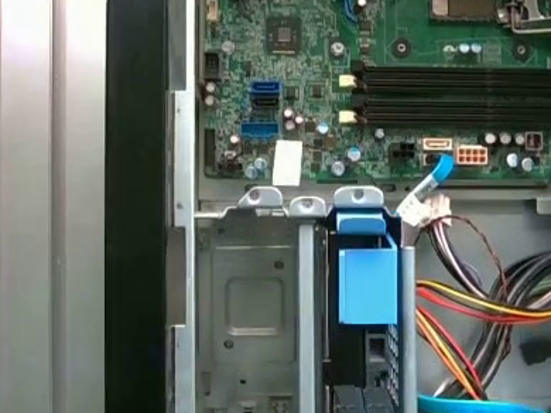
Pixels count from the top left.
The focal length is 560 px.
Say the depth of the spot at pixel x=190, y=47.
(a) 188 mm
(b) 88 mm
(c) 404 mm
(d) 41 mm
(a) 188 mm
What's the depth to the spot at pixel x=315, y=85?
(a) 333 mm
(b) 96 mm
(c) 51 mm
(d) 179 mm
(a) 333 mm
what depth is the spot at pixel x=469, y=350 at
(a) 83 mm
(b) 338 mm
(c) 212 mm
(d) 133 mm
(b) 338 mm
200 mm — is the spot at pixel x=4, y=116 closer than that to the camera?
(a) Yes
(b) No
(b) No
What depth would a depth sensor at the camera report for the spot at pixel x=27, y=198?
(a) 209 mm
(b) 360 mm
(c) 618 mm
(b) 360 mm
